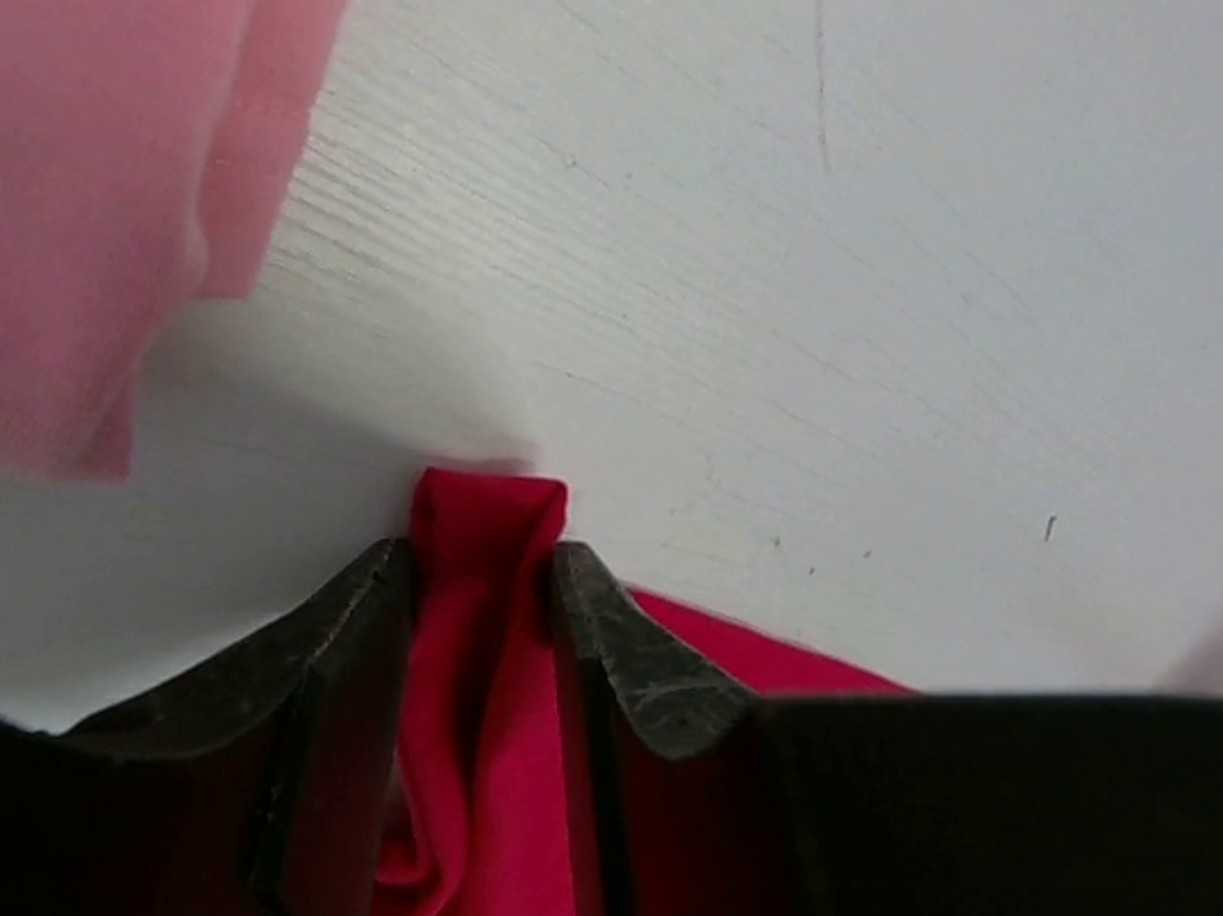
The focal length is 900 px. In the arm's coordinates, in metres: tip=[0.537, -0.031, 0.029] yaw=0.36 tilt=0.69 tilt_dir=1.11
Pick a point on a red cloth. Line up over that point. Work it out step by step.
Red cloth: at (471, 898)
Spot straight below the gripper: (463, 546)
Offset right in the image: about -0.004 m
Offset up in the image: about -0.076 m
Image right, in the arm's axes = (cos(yaw), sin(yaw)) = (cos(0.36), sin(0.36)) = (0.936, 0.352)
Image up, in the arm's axes = (-sin(yaw), cos(yaw)) = (-0.352, 0.936)
Move = offset right * image right + offset up * image up = -0.004 * (0.936, 0.352) + (-0.076) * (-0.352, 0.936) = (0.023, -0.073) m
Goal = tip + move = (0.537, -0.031) + (0.023, -0.073) = (0.560, -0.104) m
Distance to move = sqrt(0.023^2 + (-0.073)^2) = 0.077 m
Already lined up (within 0.02 m)? 0.077 >= 0.02, so no
